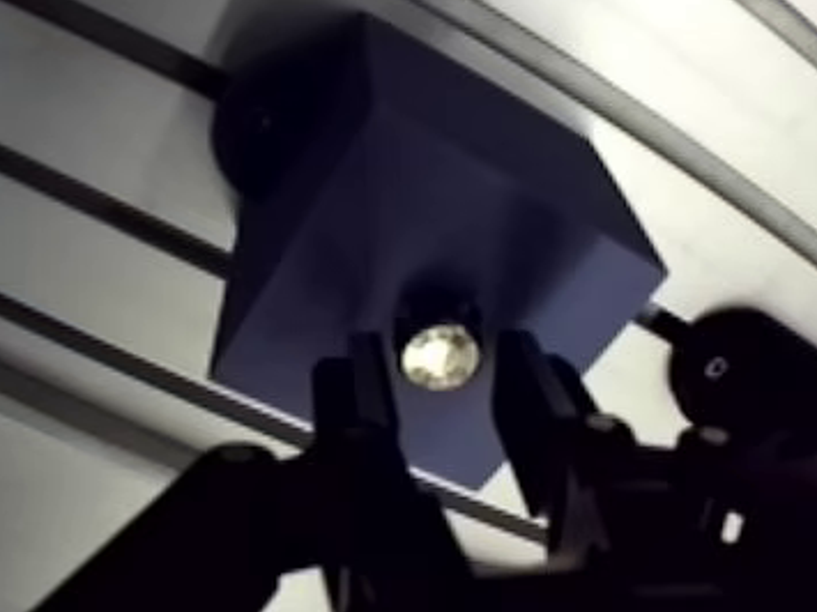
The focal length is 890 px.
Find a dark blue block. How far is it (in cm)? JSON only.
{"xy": [422, 189], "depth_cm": 16.9}
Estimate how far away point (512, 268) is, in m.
0.177
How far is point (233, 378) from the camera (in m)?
0.194
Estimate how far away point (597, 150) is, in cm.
23.0
